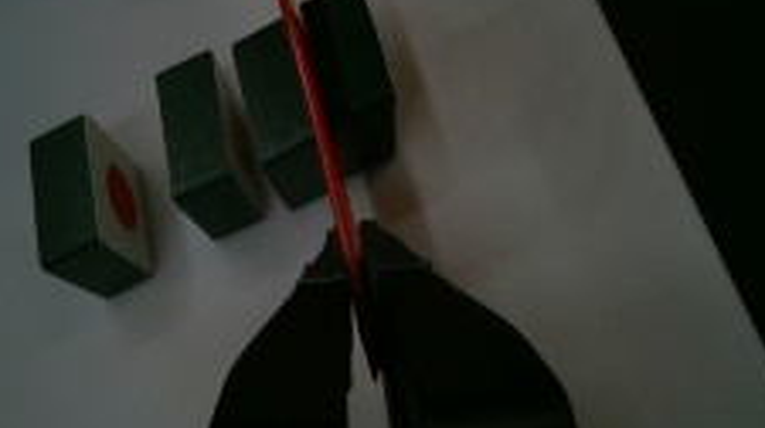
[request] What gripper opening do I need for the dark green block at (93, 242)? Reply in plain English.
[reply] I'd estimate 3.6cm.
